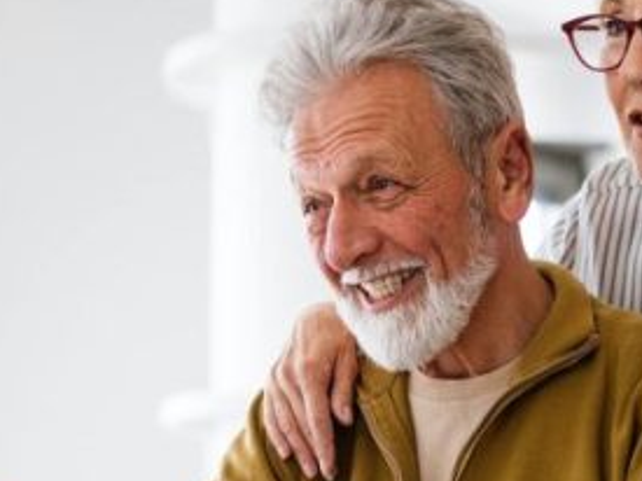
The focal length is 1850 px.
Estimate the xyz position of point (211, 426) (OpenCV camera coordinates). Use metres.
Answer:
(-0.25, 0.43, 4.24)

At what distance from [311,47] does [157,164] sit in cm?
436

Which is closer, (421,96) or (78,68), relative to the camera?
(421,96)

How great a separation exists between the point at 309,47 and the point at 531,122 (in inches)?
203

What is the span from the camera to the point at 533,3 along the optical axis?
4.61m

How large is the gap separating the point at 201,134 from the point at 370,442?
4.50 meters

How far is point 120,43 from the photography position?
5945 mm

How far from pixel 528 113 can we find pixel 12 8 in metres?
1.97

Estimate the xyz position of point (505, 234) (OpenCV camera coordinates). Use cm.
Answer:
(17, -1, 175)

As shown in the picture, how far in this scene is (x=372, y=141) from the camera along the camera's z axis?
1674 mm

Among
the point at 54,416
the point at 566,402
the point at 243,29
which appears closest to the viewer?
the point at 566,402

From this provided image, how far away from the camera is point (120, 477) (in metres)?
5.89

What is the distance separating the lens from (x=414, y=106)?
1697 millimetres

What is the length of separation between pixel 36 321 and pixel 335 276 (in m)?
4.07

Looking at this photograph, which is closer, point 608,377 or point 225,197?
point 608,377

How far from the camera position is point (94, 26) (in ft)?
19.3

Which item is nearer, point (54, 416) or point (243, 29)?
point (243, 29)

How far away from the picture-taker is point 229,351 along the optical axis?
406 centimetres

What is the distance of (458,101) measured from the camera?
1.72m

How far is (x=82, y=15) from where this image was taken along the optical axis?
230 inches

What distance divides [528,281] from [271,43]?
2.27 metres

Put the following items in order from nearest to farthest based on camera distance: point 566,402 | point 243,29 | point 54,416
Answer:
1. point 566,402
2. point 243,29
3. point 54,416

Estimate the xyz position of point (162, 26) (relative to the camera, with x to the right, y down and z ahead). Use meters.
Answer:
(-0.52, -0.70, 6.07)
